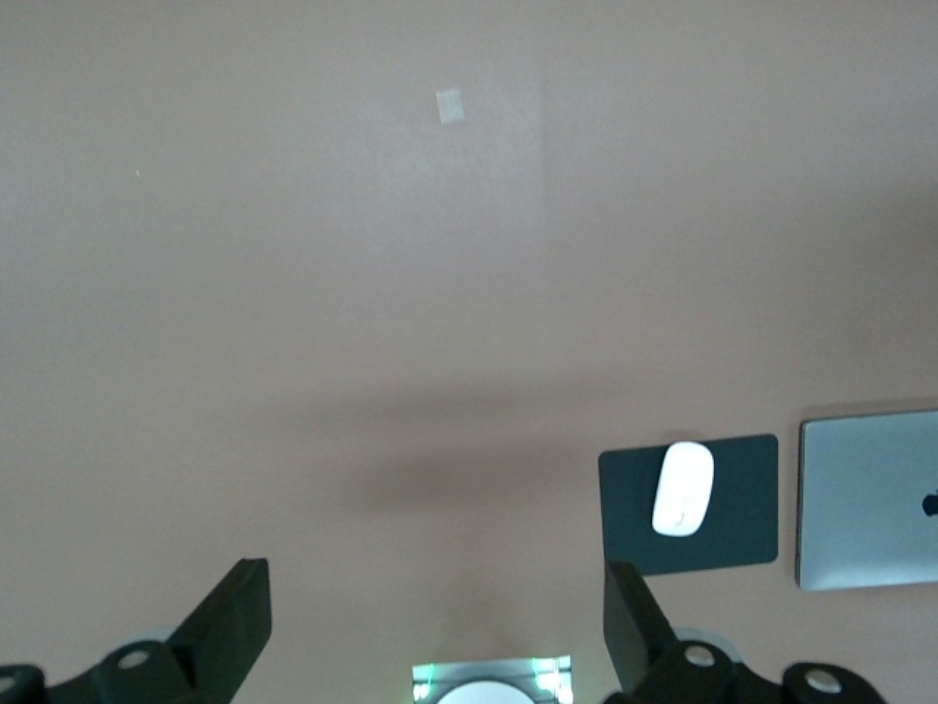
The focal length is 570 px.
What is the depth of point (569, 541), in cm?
66.8
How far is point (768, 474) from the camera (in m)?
0.653
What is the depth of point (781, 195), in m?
0.593
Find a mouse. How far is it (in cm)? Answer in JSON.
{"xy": [680, 487], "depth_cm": 63.8}
